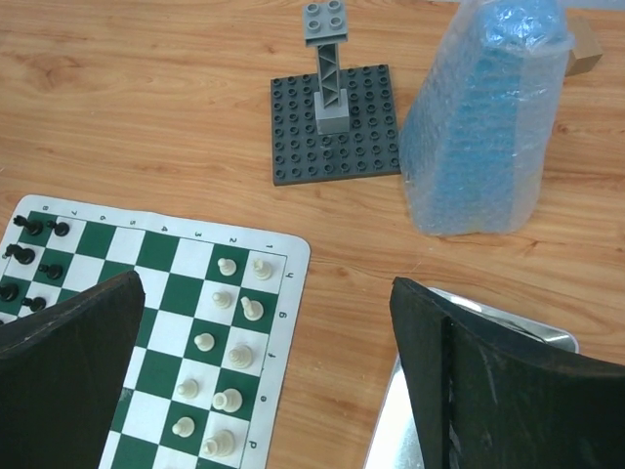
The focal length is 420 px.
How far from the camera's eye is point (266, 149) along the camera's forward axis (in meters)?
0.441

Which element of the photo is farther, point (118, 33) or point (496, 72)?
point (118, 33)

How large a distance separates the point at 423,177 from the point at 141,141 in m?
0.312

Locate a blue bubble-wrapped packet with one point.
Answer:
[483, 126]

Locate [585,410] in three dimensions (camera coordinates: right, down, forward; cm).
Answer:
(3.4, 2.2, 5.5)

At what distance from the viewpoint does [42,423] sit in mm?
79

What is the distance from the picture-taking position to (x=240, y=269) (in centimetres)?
39.7

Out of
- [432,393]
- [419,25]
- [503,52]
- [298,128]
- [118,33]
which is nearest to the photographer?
[432,393]

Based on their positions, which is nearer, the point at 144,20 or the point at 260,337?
the point at 260,337

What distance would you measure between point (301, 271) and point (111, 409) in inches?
11.12

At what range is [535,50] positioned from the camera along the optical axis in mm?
219

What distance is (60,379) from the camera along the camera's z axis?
8.5 centimetres

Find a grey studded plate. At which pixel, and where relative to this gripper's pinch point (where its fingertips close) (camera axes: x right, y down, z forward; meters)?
(368, 149), offset (0.072, -0.102, 0.272)

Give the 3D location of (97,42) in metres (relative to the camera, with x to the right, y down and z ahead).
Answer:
(-0.279, -0.249, 0.519)

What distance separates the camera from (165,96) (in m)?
0.478

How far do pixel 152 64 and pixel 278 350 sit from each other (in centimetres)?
37.3

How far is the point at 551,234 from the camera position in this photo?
38.4 cm

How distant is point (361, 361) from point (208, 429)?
0.470ft

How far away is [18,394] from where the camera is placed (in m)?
0.071
